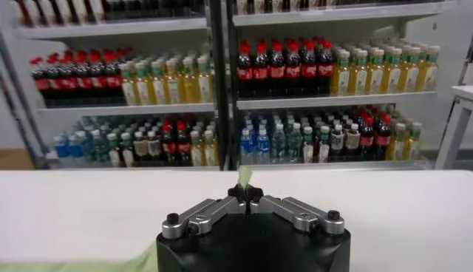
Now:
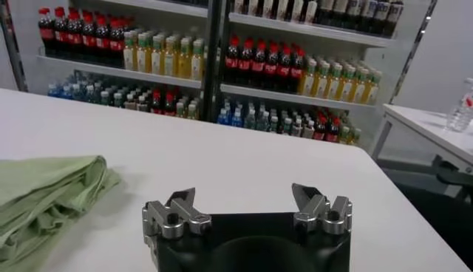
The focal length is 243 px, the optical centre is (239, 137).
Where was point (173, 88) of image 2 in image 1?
[185, 115]
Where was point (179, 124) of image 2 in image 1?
[182, 184]
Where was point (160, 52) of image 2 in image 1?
[161, 78]
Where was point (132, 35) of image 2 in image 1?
[129, 66]
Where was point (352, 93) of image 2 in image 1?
[402, 81]
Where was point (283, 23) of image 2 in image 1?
[298, 14]
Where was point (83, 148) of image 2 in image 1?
out of view
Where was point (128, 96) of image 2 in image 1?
[136, 134]
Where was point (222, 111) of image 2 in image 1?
[244, 131]
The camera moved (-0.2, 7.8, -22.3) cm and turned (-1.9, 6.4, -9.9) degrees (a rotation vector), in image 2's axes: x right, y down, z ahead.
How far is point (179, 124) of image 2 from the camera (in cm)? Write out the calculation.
Same point in image 1: (182, 184)
Lens distortion: small
Without the rotation = (182, 184) rotated by (1.9, -6.4, 9.9) degrees = (146, 164)
Disparity in y = 164 - 124 = 40 px
Pixels from centre = 164 - 137 = 27 px
Depth = (focal length * move down - pixels from centre * move ahead) / disparity = (243 * 7.8 - 27 * (-22.3)) / 40 = (1895.4 - (-602.1)) / 40 = 2497.5 / 40 = 62.4 cm
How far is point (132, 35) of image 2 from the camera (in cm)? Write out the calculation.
Same point in image 1: (129, 66)
Lens distortion: small
Without the rotation = (129, 66) rotated by (1.9, -6.4, 9.9) degrees = (109, 31)
Disparity in x = 109 - 132 = -23 px
Pixels from centre = 109 - 239 = -130 px
Depth = (focal length * move right - pixels from centre * move ahead) / disparity = (243 * (-0.2) - (-130) * (-22.3)) / (-23) = (-48.6 - 2899) / (-23) = -2947.6 / (-23) = 128.2 cm
